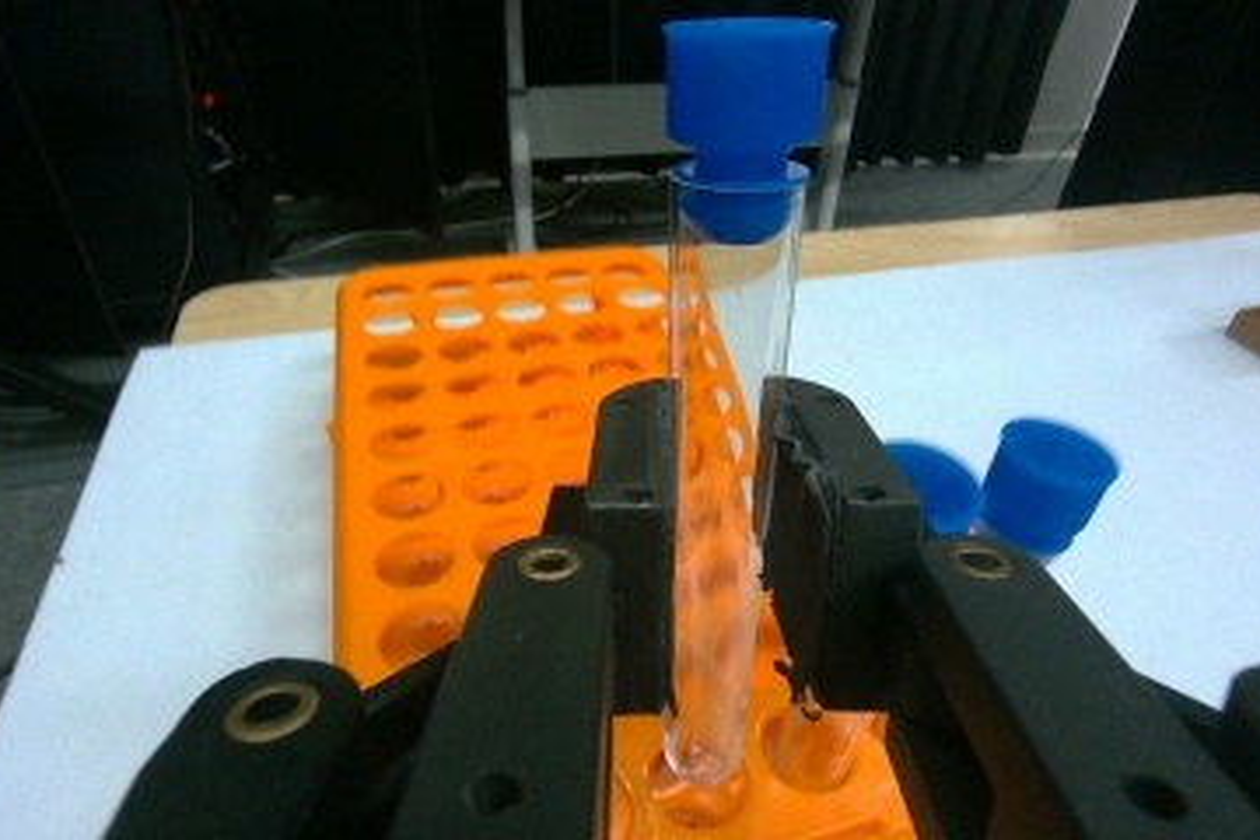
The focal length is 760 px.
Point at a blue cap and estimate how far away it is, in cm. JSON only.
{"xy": [1051, 474], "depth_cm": 10.6}
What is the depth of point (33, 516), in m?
1.080
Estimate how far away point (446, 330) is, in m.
0.259
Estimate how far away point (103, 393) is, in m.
1.152
